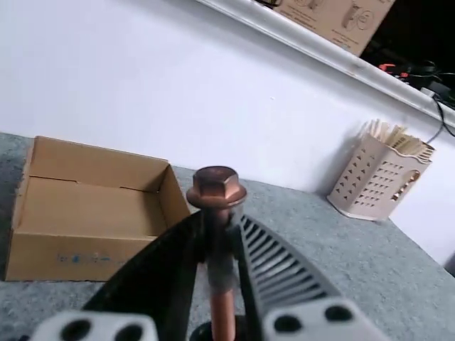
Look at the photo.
Question: What's the actual width across the holder (centimeters)? Just the number.
Answer: 14.2

Question: How far would I have to move to get from the bolt located at (x=217, y=187) to the holder located at (x=377, y=177) in a straight line (centimeters)? Just the number.
Answer: 59.2

Question: Tell me the distance from the camera to the holder. (Unit: centimeters) Just the number.
Answer: 62.0

